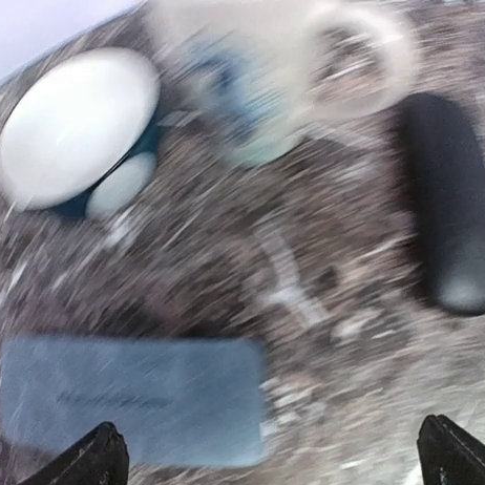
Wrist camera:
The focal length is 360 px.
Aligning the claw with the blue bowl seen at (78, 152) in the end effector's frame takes 11.0cm left and 6.6cm up.
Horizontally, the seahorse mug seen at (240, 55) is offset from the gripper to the left.
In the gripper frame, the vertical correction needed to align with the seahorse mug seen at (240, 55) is 10.8cm up.
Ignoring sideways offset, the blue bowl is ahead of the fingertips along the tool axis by 12.5cm.
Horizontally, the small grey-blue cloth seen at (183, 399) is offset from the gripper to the left.
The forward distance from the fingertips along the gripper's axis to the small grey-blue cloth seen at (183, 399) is 5.9cm.
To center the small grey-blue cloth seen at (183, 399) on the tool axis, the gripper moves 4.4cm left and 4.6cm down.
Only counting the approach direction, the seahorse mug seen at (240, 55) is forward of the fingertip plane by 9.8cm.
